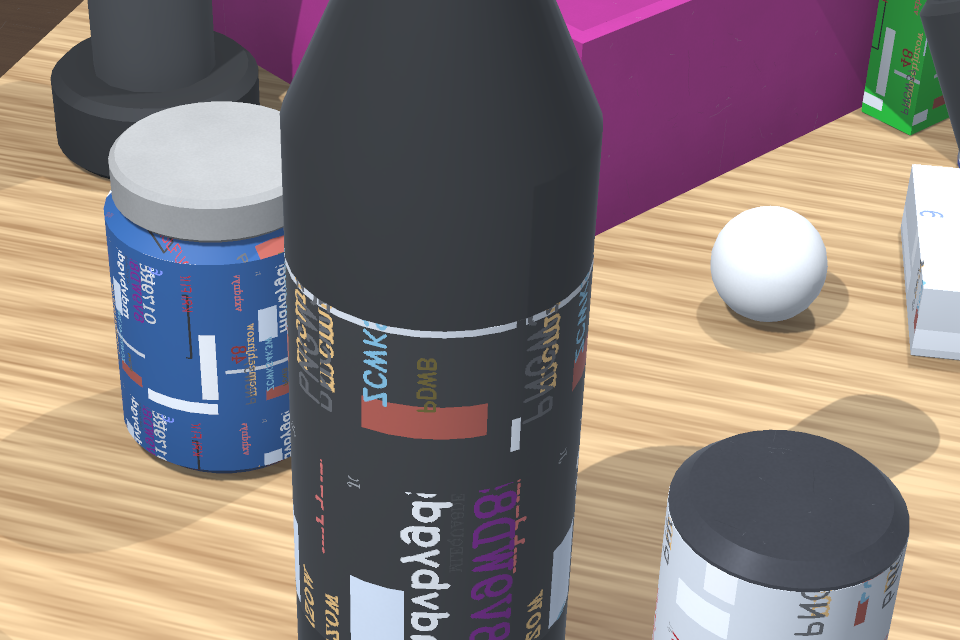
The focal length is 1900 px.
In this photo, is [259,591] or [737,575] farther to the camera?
[259,591]

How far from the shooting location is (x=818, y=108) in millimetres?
828

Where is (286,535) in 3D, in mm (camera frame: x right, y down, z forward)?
(-61, 68, 603)

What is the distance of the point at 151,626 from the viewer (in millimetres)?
568

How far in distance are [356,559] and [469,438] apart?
5.2 cm

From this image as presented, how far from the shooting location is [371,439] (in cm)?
45.9

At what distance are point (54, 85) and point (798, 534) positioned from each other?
1.532ft

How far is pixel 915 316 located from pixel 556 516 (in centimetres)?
24.9

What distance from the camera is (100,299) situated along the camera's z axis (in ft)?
2.327

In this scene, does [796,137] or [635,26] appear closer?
[635,26]

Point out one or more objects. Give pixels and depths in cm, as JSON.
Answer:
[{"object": "jar", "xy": [201, 285], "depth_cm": 57.8}]

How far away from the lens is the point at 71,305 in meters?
0.706

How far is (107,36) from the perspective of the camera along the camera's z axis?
0.761 metres

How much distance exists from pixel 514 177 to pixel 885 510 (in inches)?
4.28

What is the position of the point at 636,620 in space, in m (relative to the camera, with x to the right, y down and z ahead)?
(0.047, 0.091, 0.576)

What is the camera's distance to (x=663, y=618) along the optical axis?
431 mm

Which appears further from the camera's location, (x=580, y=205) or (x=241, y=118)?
(x=241, y=118)

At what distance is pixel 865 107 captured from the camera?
2.771 ft
